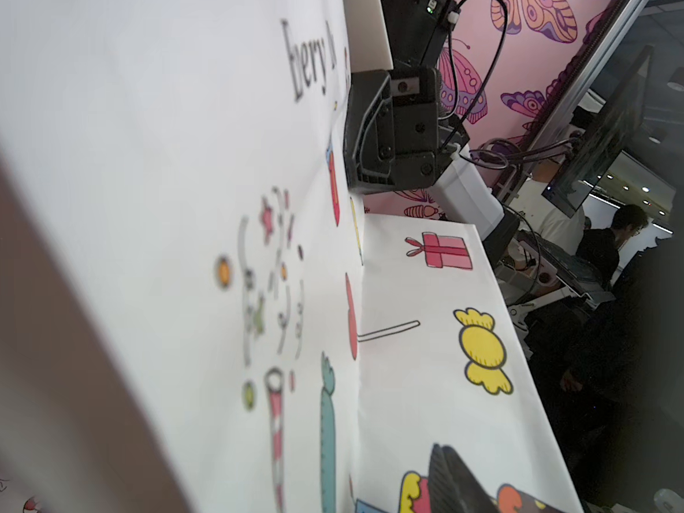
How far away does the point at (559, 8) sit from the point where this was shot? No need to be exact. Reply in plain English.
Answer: It's 65 centimetres away.
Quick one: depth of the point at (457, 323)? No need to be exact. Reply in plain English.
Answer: I'd say 18 centimetres.
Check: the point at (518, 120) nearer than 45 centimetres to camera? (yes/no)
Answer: no
